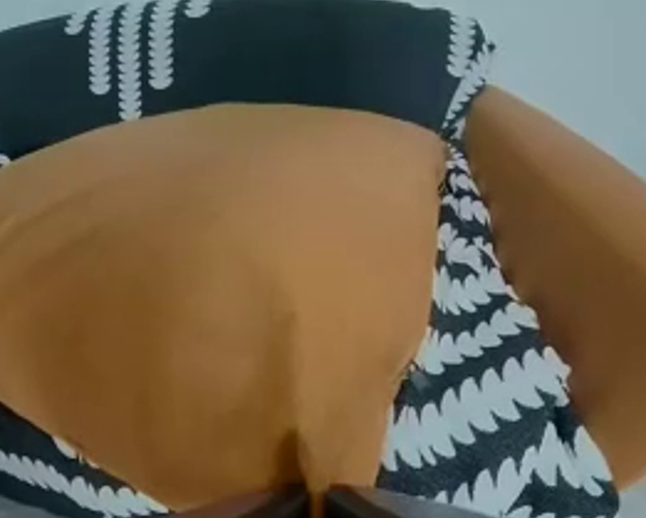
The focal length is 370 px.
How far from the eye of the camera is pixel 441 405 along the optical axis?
246 millimetres

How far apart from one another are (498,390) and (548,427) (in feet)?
0.139

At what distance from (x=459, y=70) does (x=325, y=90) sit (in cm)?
23.4

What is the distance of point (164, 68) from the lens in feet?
2.096

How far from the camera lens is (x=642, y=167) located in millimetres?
728

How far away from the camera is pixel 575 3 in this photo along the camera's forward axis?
0.581 meters

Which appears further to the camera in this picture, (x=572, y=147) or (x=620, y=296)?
(x=572, y=147)

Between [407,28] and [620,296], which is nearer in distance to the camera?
[620,296]

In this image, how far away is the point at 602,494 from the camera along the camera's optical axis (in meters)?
0.183

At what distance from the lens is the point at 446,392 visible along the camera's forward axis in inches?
9.95

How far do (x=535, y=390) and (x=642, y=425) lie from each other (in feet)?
0.244

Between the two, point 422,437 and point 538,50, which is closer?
point 422,437

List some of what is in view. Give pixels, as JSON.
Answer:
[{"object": "cushion", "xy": [159, 281]}]

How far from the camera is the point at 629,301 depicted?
20.9 centimetres

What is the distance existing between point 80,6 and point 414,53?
0.685 m

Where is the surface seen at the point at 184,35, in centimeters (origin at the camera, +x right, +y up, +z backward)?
(-25.0, 41.3, -62.1)

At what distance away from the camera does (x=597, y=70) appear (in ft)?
2.101

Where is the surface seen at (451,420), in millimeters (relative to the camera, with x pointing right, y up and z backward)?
(88, -107, -232)
